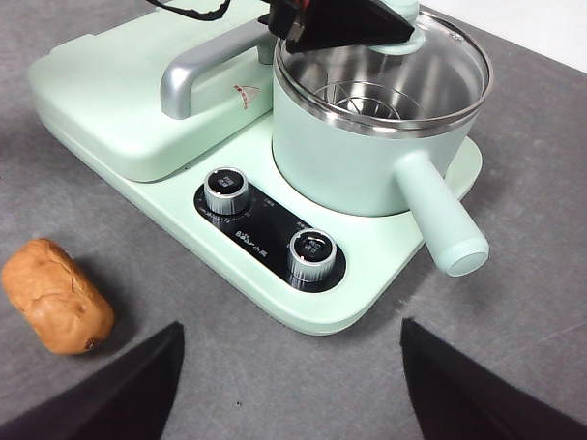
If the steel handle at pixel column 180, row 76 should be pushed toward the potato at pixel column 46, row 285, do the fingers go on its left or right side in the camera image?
Right.

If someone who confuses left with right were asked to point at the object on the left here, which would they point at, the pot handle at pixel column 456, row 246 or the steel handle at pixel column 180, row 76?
The pot handle.

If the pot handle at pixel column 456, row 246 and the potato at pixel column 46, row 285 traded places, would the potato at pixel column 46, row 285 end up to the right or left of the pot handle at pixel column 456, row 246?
Right.

